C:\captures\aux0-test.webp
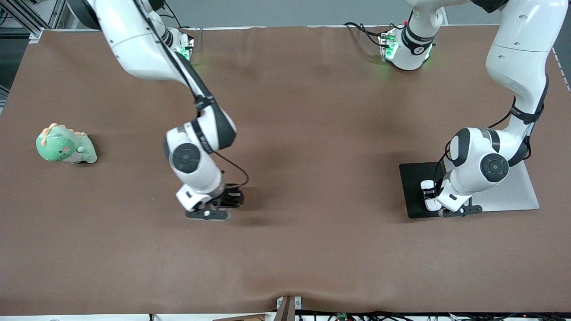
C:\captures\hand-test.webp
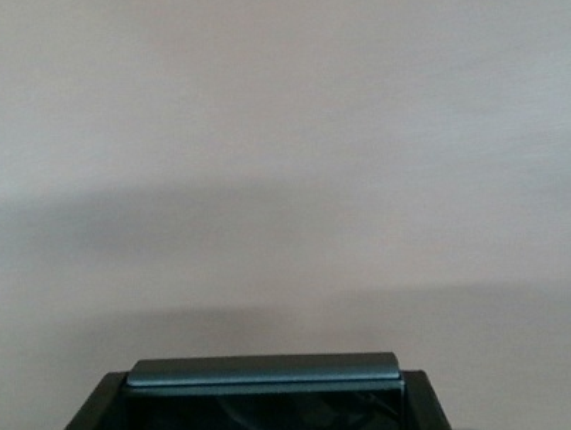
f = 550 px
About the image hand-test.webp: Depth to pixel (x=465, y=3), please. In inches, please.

Approx. 9.1 inches

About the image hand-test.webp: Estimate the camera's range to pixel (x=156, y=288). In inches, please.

Approx. 10.0 inches

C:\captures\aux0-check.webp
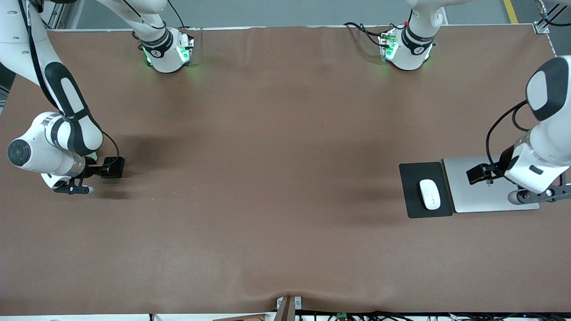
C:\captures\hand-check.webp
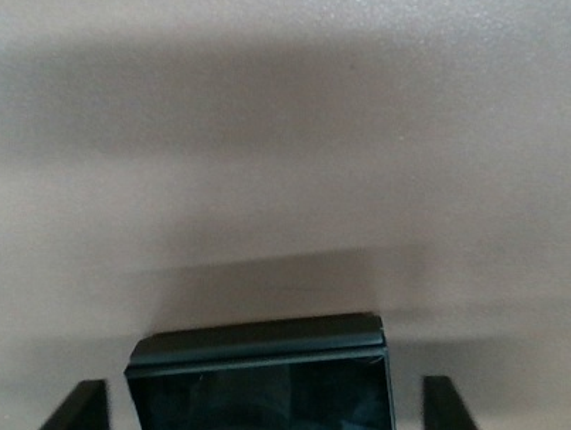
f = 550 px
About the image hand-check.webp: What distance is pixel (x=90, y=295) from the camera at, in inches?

Approx. 6.2 inches

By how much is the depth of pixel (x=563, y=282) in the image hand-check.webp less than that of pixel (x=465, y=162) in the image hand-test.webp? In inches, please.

3.6 inches

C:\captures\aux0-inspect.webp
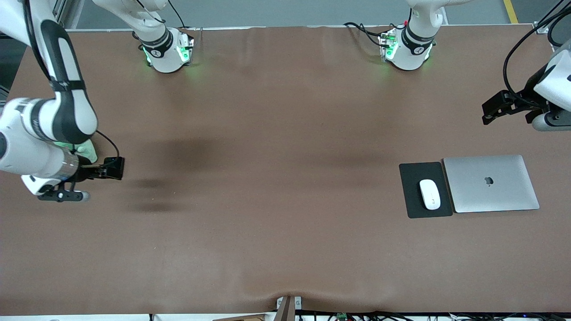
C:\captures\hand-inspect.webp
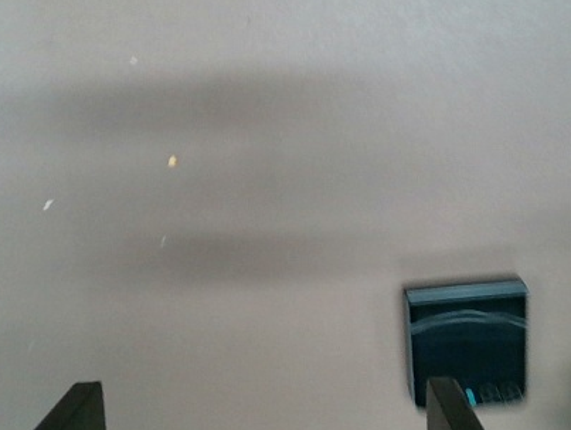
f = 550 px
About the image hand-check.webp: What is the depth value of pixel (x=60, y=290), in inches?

Approx. 6.2 inches

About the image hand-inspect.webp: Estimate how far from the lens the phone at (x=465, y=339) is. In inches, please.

Approx. 13.2 inches

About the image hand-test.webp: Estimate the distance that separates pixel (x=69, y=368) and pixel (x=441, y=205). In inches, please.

Approx. 7.3 inches

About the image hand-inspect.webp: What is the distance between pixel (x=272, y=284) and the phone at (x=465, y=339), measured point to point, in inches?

Approx. 4.8 inches

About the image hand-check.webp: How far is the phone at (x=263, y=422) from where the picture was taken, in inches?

Approx. 5.9 inches

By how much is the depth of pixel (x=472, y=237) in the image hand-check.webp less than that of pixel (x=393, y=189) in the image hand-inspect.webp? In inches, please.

6.9 inches

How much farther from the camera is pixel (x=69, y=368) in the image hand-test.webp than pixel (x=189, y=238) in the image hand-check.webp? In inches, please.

4.3 inches

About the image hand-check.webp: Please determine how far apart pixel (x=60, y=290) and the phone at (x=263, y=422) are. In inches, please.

Approx. 2.7 inches

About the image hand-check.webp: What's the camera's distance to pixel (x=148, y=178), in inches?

Approx. 5.7 inches

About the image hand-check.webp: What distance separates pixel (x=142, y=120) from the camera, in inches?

Approx. 5.5 inches

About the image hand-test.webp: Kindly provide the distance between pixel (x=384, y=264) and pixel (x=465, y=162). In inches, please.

Approx. 2.2 inches

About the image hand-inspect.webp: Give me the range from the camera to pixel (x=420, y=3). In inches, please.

Approx. 11.4 inches

